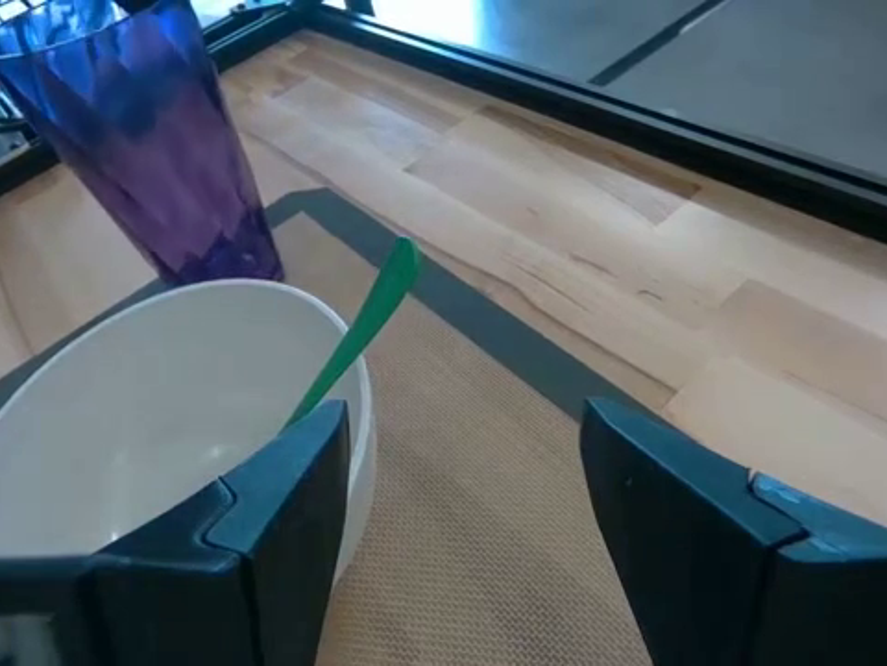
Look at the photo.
How far away is the green-handled spoon at <401, 265> from the hand's fingertips (centimeters)? Just the number.
8.7

The white bowl at <169, 391>: left or right of the hand?
left

In the direction the gripper is pointing, how far off is the white bowl at <169, 391> (centimeters)? Just the number.
13.0

